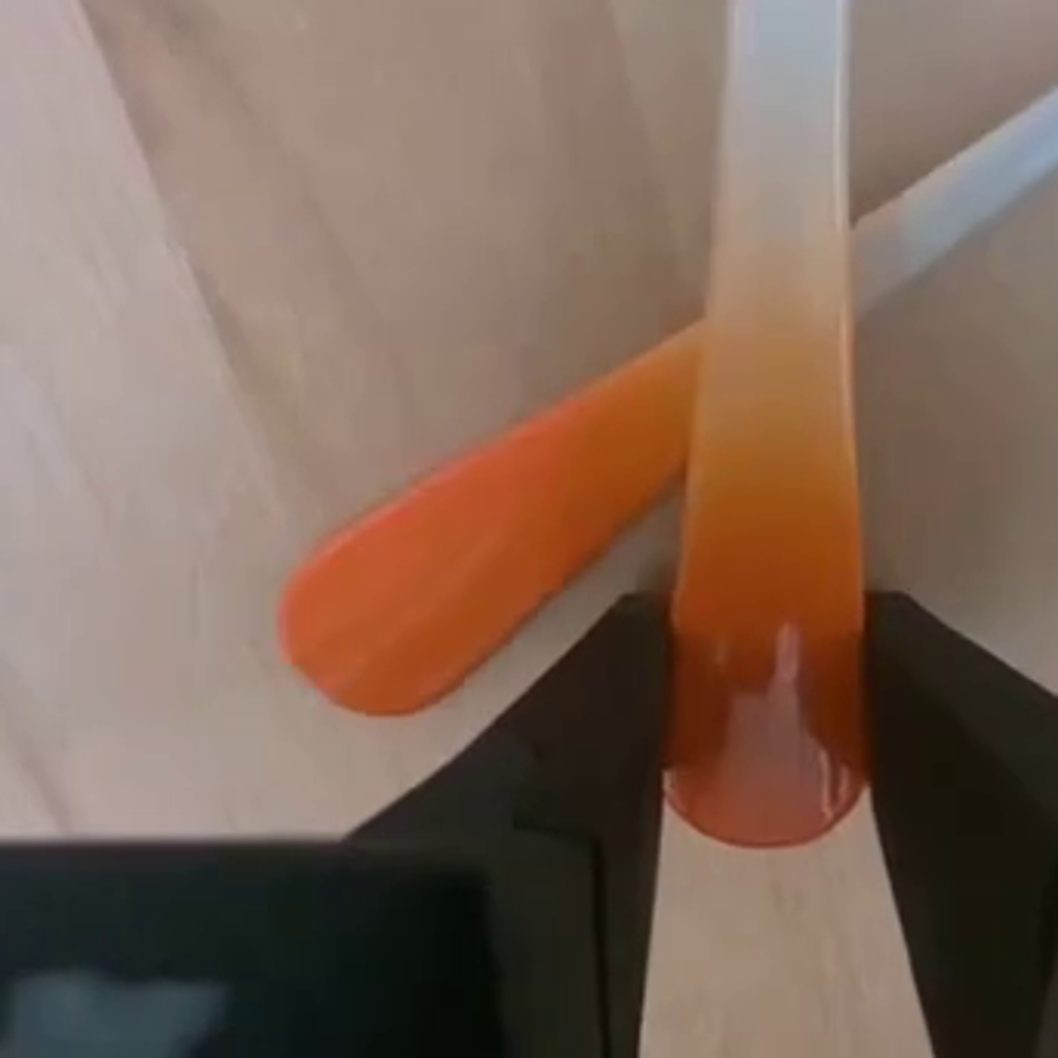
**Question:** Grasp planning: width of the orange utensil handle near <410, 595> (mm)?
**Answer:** 16

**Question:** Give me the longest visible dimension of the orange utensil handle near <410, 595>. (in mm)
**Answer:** 51

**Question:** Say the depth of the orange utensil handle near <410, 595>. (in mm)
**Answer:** 103

